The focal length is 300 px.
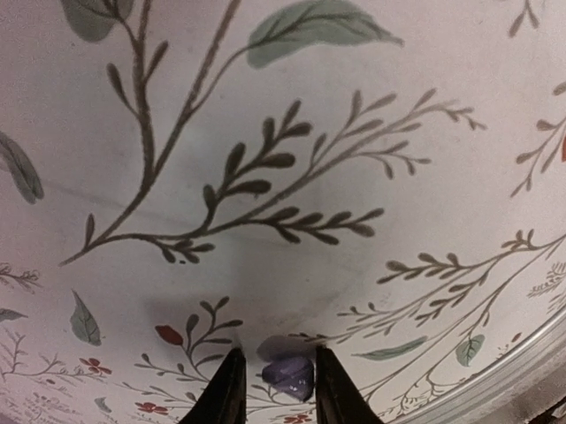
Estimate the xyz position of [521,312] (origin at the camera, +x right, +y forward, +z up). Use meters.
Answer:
(0.103, 0.096, -0.045)

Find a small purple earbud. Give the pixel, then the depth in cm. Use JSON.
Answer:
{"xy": [290, 375], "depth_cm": 9.3}

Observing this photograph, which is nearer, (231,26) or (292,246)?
(231,26)

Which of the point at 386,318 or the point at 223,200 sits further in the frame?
the point at 386,318

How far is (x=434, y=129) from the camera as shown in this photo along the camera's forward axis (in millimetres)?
54

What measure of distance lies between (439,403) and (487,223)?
145 mm

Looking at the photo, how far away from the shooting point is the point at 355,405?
0.06 m

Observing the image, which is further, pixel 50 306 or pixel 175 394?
pixel 175 394

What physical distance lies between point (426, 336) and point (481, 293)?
0.03 meters

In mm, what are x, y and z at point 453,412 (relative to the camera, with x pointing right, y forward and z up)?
(125, 159, -148)

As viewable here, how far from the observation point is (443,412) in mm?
155

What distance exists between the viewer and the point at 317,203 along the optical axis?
2.46 inches

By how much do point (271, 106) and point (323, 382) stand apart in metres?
0.07

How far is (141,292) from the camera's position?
76 millimetres

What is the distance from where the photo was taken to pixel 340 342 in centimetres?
9.1

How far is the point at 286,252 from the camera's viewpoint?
0.227 feet

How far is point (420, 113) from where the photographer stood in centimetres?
5.2

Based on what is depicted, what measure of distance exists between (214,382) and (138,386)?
0.229 feet
